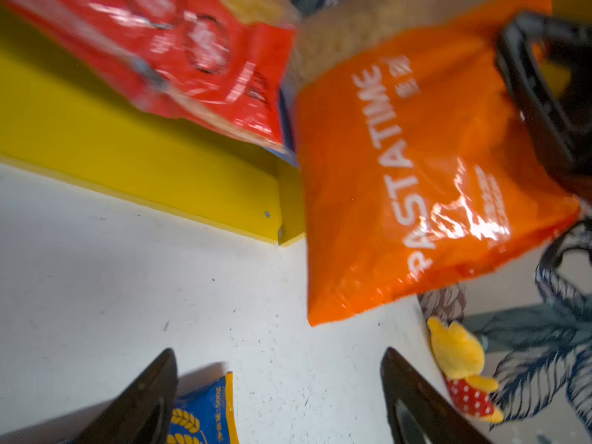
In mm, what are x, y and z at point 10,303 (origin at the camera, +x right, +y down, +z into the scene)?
(-187, 50, 149)

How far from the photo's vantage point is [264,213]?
0.352m

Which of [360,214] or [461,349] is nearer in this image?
[360,214]

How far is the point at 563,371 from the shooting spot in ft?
1.840

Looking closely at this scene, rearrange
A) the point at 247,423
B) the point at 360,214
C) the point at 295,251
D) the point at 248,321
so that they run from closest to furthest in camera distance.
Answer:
the point at 360,214
the point at 247,423
the point at 248,321
the point at 295,251

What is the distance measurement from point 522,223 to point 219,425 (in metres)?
0.251

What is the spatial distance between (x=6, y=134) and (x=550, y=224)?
37.8 centimetres

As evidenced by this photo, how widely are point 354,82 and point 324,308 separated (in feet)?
0.444

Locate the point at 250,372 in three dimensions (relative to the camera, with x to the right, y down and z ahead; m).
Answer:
(-0.048, 0.146, 0.258)

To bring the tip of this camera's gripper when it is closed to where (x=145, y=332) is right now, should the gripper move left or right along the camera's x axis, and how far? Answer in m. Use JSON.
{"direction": "left", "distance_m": 0.119}

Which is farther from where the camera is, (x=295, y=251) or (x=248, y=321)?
(x=295, y=251)

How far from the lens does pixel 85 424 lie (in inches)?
6.15

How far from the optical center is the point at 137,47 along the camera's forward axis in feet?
0.318

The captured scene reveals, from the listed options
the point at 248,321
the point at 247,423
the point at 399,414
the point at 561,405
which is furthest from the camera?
the point at 561,405

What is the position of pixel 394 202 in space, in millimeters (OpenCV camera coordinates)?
(55, -11, 146)

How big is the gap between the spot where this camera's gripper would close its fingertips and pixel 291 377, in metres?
0.233

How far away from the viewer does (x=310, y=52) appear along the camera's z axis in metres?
0.177

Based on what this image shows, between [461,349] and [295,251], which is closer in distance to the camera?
[295,251]

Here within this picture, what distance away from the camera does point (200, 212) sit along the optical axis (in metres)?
0.273

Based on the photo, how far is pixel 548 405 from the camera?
565 mm

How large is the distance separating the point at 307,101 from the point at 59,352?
23.4cm

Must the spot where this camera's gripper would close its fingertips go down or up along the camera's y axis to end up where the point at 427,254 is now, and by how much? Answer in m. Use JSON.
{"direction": "up", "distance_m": 0.031}

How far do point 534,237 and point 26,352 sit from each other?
32.9 cm

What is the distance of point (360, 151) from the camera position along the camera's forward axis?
0.503ft

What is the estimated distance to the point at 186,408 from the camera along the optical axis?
181mm

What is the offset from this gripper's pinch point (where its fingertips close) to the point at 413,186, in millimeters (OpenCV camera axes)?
(73, -68, 50)

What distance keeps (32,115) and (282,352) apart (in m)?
0.322
